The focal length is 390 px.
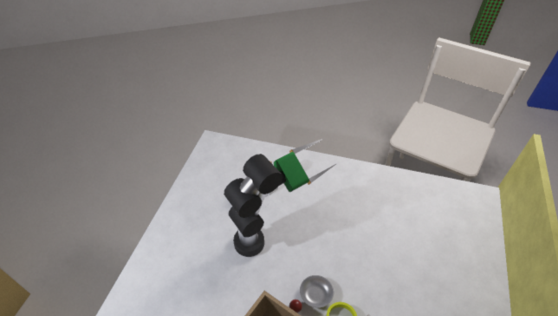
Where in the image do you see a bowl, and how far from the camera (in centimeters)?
(316, 291), 122.0 centimeters

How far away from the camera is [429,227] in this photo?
1.38 m

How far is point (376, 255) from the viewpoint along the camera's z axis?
51.48 inches

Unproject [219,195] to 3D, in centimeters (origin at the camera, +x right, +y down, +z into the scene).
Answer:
(-22.9, 14.7, 148.1)

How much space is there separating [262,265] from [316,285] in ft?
0.62

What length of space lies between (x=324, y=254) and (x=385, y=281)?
0.682ft

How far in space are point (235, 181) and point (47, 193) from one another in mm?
1853

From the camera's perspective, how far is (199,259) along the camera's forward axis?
51.17 inches

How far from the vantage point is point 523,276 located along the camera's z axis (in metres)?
1.15

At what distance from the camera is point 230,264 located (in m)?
1.29

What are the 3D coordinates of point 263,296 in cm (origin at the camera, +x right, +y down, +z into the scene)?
(-4.4, 39.3, 109.0)

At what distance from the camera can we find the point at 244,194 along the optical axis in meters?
1.11

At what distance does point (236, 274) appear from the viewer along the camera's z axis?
1.26 meters

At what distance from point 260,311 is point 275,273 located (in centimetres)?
16.1

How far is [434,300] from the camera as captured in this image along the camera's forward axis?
1204mm
